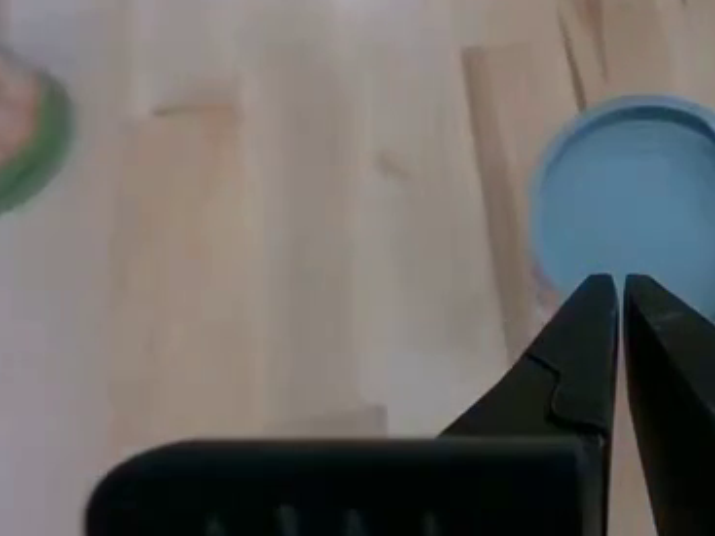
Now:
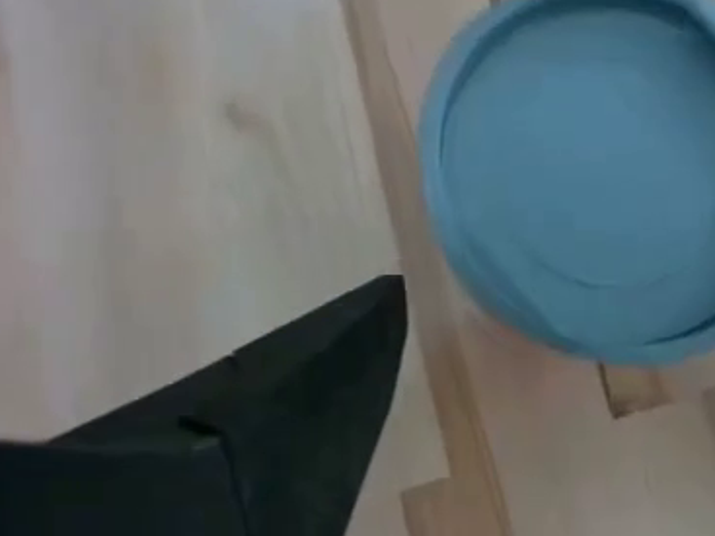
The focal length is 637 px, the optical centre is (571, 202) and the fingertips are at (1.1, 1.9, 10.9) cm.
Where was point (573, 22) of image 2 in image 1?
[628, 128]
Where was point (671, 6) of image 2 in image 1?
[695, 120]
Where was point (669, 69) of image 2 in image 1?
[690, 163]
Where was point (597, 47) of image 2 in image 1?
[643, 145]
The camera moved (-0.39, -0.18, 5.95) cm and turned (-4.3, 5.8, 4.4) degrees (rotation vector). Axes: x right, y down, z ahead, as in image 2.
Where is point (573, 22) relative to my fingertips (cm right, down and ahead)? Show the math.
Same point in image 1: (628, 128)
Lens distortion: small
Corrected for the turn = (628, 128) rotated by (4.3, -5.8, -4.4) degrees = (556, 78)
Disparity in y = 78 - 22 = 56 px
Pixels from centre = 78 - 202 = -124 px
Depth = (focal length * move down - pixels from centre * move ahead) / disparity = (637 * (-0.18) - (-124) * 5.95) / 56 = (-114.66 - (-737.8)) / 56 = 623.14 / 56 = 11.1 cm
Right of the camera = (x - centre x) * depth / focal length = (573 - 571) * 11.1 / 637 = 0.0 cm
Down from the camera = (y - centre y) * depth / focal length = (22 - 202) * 11.1 / 637 = -3.1 cm
From the fingertips = (right, down, depth) - fingertips = (0.0, -3.1, 11.1) - (1.1, 1.9, 10.9) = (-1.1, -5.0, 0.2) cm
If I closed now, would that point be between the fingertips? no
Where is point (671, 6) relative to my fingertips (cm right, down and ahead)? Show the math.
Same point in image 1: (695, 120)
Lens distortion: small
Corrected for the turn = (695, 120) rotated by (4.3, -5.8, -4.4) degrees = (622, 65)
Disparity in y = 65 - 6 = 59 px
Pixels from centre = 65 - 202 = -137 px
Depth = (focal length * move down - pixels from centre * move ahead) / disparity = (637 * (-0.18) - (-137) * 5.95) / 59 = (-114.66 - (-815.15)) / 59 = 700.49 / 59 = 11.9 cm
Right of the camera = (x - centre x) * depth / focal length = (671 - 571) * 11.9 / 637 = 1.9 cm
Down from the camera = (y - centre y) * depth / focal length = (6 - 202) * 11.9 / 637 = -3.7 cm
From the fingertips = (right, down, depth) - fingertips = (1.9, -3.7, 11.9) - (1.1, 1.9, 10.9) = (0.8, -5.6, 1.0) cm
If I closed now, would that point be between the fingertips? no
